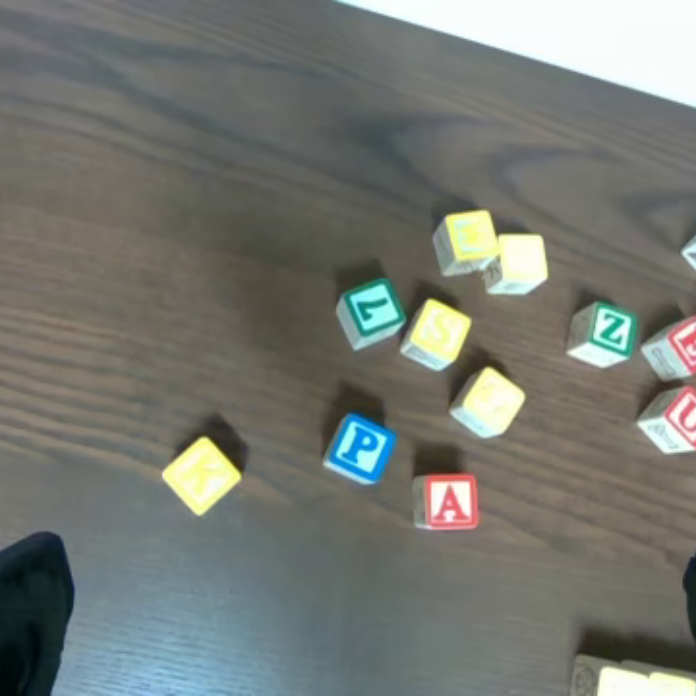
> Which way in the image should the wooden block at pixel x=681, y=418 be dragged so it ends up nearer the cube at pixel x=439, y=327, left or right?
left
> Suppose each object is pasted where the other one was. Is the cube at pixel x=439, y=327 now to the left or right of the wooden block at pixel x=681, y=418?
right
